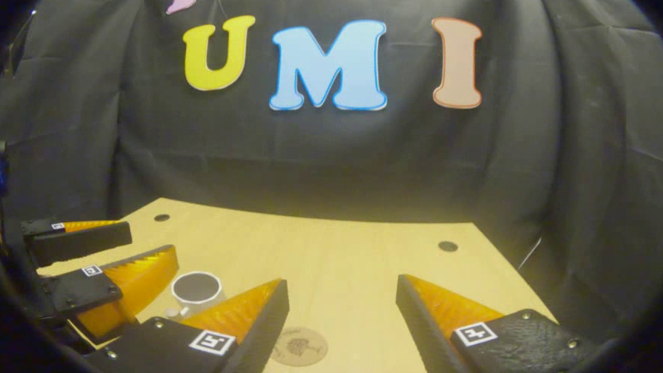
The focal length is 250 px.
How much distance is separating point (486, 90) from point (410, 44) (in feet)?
0.801

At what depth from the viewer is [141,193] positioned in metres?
0.692

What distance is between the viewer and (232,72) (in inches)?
21.63

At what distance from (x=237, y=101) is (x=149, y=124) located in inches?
14.56

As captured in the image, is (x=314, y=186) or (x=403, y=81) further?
(x=314, y=186)

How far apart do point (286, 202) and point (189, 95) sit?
47.1cm

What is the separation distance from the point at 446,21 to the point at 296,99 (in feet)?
1.521

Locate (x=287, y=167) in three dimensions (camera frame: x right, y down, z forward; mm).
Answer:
(-120, -56, 647)

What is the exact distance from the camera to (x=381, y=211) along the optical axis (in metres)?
0.674

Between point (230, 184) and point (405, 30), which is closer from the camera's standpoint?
point (405, 30)

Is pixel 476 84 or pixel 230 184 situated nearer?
pixel 476 84

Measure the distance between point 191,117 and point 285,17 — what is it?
1.377 ft

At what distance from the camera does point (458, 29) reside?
43.3 centimetres

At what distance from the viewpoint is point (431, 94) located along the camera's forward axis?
20.86 inches

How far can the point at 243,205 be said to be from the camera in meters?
0.711

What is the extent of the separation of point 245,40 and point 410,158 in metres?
0.570

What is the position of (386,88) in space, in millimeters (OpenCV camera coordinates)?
(133, -269, 536)

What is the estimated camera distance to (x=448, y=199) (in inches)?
25.02

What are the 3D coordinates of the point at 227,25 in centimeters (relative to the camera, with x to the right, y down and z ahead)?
(-29.3, -49.9, 48.8)

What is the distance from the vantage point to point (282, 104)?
578mm

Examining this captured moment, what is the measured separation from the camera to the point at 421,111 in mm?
552
